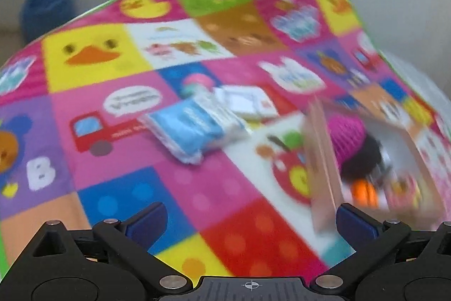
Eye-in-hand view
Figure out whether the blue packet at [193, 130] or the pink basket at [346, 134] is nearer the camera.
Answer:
the blue packet
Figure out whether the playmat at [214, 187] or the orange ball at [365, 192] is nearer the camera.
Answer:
the playmat
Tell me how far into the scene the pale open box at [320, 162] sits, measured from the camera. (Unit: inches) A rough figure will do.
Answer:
about 13 inches
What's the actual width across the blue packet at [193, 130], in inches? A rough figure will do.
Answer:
about 3 inches
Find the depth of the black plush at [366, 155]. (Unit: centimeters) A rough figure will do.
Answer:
about 35 centimeters
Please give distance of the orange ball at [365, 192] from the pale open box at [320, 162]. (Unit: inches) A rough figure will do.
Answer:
about 4 inches
